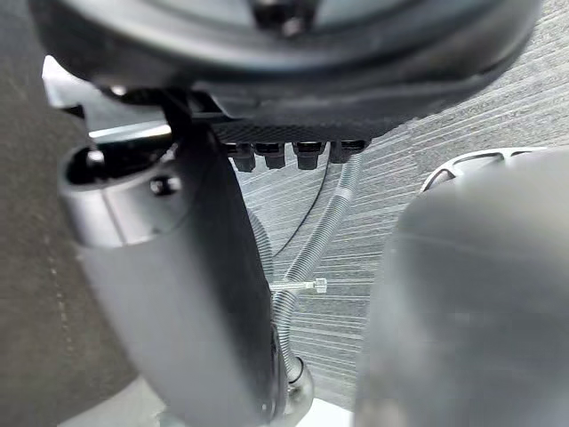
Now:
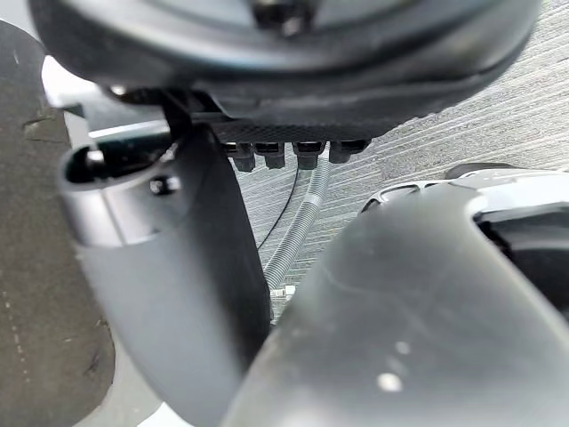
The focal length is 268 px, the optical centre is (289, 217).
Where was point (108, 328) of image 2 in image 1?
hidden
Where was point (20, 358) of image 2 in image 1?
[63, 325]
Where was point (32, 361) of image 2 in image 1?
[75, 330]
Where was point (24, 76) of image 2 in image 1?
hidden
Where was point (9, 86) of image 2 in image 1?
hidden
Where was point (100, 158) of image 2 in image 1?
on the gripper
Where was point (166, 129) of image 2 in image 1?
on the gripper
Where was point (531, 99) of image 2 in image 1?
out of view
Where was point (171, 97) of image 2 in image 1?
on the gripper
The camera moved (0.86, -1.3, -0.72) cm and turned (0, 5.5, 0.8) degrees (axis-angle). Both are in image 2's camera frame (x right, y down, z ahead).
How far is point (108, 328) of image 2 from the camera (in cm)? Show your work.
Match in image 1: hidden, so can't triangulate
Depth ≈ 15.9 cm
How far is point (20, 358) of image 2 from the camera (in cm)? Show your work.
Match in image 1: (63, 325)
Lens distortion: too large to triangulate
Depth ≈ 11.9 cm
